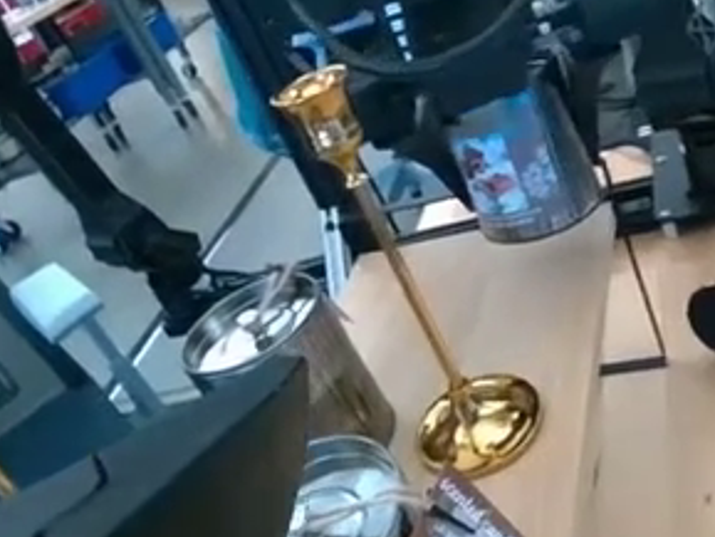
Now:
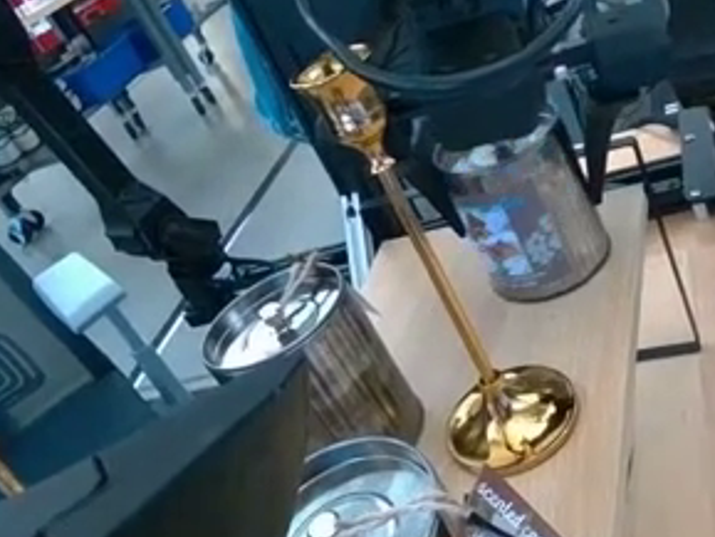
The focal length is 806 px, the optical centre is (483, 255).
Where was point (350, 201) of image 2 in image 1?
[328, 215]
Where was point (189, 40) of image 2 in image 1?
[172, 54]
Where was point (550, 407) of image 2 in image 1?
[515, 413]
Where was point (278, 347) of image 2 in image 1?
[255, 353]
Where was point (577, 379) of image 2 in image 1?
[542, 388]
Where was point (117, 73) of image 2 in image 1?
[99, 84]
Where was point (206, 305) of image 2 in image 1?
[184, 316]
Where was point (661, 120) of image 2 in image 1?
[634, 142]
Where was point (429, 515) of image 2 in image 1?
[393, 508]
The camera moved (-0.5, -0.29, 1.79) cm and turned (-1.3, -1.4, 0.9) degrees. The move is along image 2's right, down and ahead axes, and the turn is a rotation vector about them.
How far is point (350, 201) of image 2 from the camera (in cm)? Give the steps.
Same point in image 1: (328, 215)
Lens distortion: small
Corrected for the turn = (328, 215) rotated by (1.3, 1.4, -0.9) degrees = (347, 199)
Shift in x = 347 - 350 = -3 px, too small to triangulate
Estimated depth ~ 79.0 cm
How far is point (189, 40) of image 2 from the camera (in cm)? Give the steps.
Same point in image 1: (172, 54)
Lens distortion: small
Corrected for the turn = (172, 54) rotated by (1.3, 1.4, -0.9) degrees = (189, 41)
Shift in y = 41 - 40 = 1 px, too small to triangulate
Estimated depth ~ 523.9 cm
